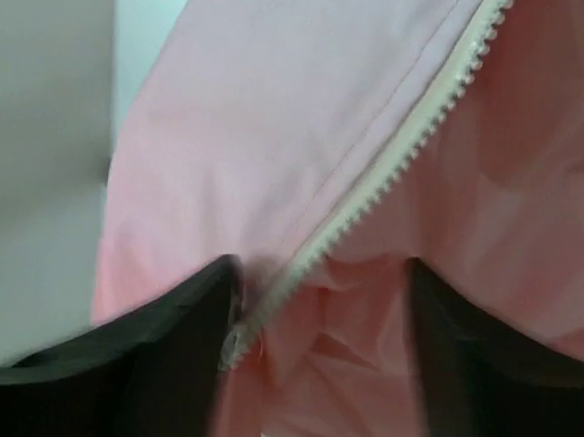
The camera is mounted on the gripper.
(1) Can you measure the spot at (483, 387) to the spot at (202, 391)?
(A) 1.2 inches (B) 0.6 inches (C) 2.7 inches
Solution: (C) 2.7 inches
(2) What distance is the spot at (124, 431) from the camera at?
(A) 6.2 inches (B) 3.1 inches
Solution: (B) 3.1 inches
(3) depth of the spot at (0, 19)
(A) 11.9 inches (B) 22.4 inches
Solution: (B) 22.4 inches
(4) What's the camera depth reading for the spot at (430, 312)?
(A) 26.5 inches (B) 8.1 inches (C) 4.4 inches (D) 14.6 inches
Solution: (C) 4.4 inches
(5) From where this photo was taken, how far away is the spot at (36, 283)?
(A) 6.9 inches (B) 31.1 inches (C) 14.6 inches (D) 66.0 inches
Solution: (B) 31.1 inches
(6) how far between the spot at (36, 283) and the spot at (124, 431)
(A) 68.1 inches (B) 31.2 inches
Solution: (B) 31.2 inches
